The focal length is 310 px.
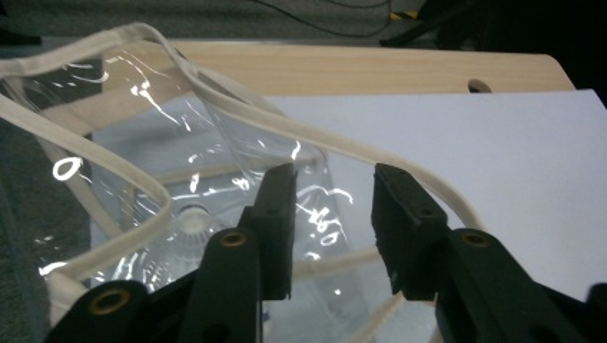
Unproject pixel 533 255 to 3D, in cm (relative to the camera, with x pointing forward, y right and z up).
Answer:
(38.4, 28.6, -10.4)

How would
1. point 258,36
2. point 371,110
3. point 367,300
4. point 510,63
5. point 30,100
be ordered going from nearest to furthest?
point 30,100
point 367,300
point 371,110
point 510,63
point 258,36

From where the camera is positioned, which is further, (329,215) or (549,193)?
(549,193)

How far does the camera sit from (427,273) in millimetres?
80

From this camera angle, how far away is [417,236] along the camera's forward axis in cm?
7.6

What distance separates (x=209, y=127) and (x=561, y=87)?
651 millimetres

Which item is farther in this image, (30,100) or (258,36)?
(258,36)

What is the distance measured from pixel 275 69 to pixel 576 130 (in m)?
0.50

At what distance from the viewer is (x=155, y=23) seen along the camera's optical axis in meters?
1.17

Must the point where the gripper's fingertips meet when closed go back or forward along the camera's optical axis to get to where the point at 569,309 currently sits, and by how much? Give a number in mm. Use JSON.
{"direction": "back", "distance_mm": 51}

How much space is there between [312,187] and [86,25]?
3.963ft

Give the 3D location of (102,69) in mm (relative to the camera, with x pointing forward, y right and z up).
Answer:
(324, -212, 108)

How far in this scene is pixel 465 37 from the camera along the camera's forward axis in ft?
4.81

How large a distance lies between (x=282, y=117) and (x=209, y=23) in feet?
4.10

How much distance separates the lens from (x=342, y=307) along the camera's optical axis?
0.30 metres

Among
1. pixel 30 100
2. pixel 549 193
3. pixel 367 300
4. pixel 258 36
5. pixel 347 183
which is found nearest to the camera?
pixel 30 100

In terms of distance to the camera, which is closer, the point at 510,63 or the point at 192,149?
the point at 192,149

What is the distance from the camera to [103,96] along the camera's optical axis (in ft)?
0.79

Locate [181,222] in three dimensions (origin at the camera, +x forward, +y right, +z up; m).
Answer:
(0.287, -0.114, -0.047)

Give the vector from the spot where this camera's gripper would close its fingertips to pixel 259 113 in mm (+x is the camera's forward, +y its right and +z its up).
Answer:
(69, -35, 42)

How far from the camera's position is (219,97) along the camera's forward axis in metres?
0.18

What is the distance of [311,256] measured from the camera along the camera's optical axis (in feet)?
1.01

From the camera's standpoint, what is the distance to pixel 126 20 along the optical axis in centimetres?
113.8

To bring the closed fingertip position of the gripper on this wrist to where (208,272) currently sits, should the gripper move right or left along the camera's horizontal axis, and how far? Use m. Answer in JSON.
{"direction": "left", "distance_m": 0.028}

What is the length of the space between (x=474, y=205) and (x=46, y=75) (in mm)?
451

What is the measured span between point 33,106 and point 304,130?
181 mm

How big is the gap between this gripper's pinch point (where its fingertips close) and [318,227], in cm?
21.5
